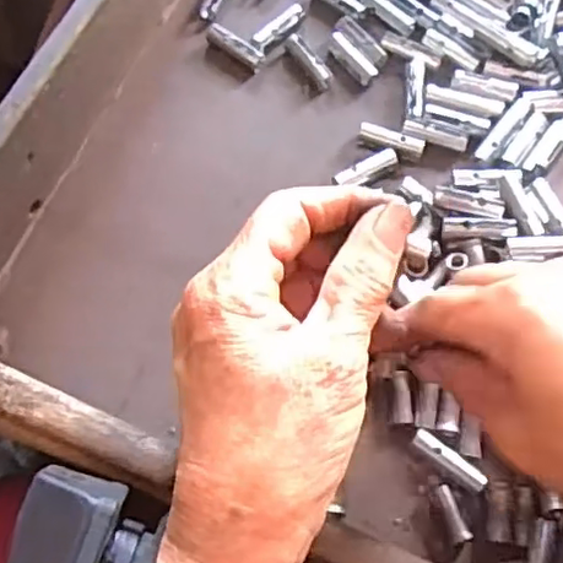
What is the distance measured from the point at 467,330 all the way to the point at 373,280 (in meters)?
0.040

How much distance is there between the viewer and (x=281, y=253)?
0.259m

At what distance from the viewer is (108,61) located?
0.402 meters

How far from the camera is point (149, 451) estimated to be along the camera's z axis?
28.3cm

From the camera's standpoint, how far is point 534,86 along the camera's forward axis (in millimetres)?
408

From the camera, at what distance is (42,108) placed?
354 mm

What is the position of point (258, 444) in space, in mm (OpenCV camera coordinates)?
(-7, 48, 225)

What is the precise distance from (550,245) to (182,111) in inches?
8.32

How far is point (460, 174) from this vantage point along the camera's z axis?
0.393 meters

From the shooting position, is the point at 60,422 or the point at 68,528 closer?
the point at 68,528

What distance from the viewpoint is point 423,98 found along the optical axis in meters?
0.410

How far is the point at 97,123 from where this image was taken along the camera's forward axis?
0.401 meters

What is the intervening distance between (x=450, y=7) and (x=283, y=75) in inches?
4.38

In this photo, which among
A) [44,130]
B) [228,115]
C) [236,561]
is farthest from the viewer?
[228,115]

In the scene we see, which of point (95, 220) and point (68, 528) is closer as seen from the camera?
point (68, 528)

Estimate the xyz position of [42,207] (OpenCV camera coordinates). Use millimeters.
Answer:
(-127, -40, 391)

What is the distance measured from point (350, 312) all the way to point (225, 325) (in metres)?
0.042

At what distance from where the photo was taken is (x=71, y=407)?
11.38 inches

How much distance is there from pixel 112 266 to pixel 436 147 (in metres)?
0.190

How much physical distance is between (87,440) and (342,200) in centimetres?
13.0

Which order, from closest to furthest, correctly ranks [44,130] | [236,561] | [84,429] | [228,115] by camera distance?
1. [236,561]
2. [84,429]
3. [44,130]
4. [228,115]

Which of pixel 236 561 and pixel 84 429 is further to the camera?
pixel 84 429

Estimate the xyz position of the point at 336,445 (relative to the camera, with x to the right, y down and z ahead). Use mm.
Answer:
(17, 51, 234)
